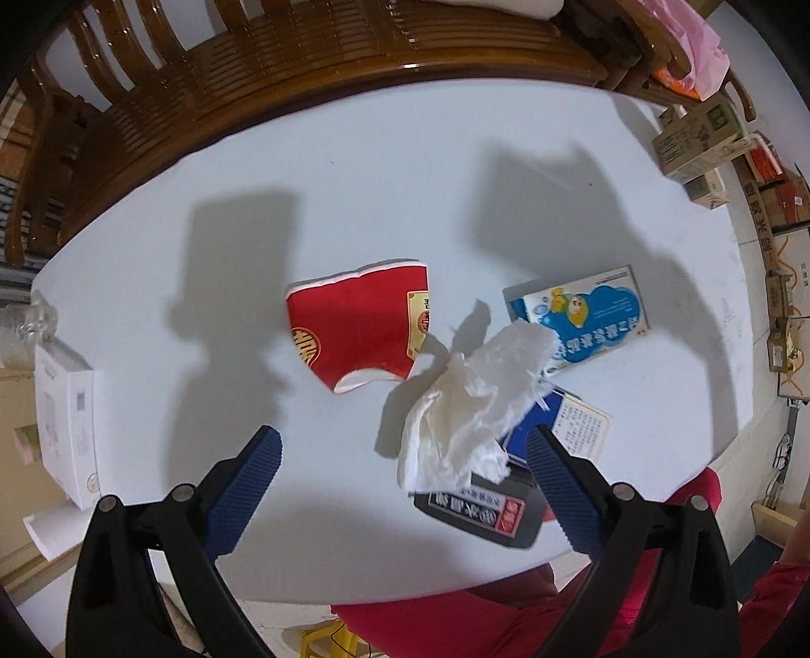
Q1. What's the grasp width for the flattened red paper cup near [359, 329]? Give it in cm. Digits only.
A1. 9.3

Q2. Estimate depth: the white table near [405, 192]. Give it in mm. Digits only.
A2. 220

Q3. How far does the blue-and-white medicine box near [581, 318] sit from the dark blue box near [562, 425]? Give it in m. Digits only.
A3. 0.078

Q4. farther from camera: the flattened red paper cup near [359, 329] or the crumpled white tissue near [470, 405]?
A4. flattened red paper cup

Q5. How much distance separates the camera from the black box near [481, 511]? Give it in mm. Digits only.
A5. 177

